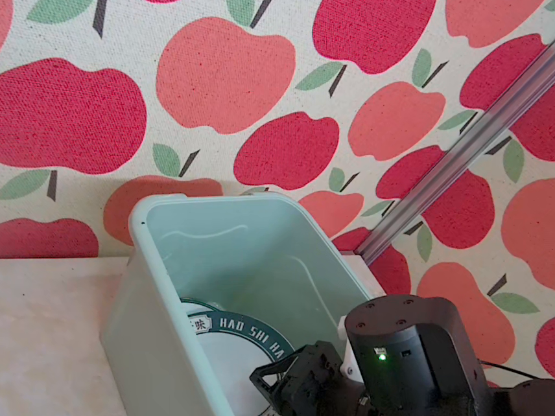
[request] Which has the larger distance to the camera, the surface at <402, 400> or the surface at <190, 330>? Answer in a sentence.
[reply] Between the surface at <402, 400> and the surface at <190, 330>, the one lying at greater depth is the surface at <190, 330>.
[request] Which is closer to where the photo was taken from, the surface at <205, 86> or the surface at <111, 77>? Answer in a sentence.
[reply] Checking the surface at <205, 86> against the surface at <111, 77>, the one with less depth is the surface at <111, 77>.
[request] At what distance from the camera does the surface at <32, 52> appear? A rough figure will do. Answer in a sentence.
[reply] In camera coordinates, the surface at <32, 52> has a depth of 0.37 m.
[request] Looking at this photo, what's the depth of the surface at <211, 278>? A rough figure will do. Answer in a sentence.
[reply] Looking through the camera, the surface at <211, 278> is about 0.58 m away.
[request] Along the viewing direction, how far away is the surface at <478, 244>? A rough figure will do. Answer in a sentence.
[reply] In camera coordinates, the surface at <478, 244> has a depth of 0.88 m.
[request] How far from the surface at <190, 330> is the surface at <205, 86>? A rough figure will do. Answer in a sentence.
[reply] A string stretched from the surface at <205, 86> to the surface at <190, 330> would measure 0.28 m.
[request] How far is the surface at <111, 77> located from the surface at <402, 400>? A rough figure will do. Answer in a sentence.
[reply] Measured in 3D, the distance from the surface at <111, 77> to the surface at <402, 400> is 0.37 m.
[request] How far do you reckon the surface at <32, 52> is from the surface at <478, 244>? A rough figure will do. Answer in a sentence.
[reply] The distance separating the surface at <32, 52> and the surface at <478, 244> is roughly 0.80 m.
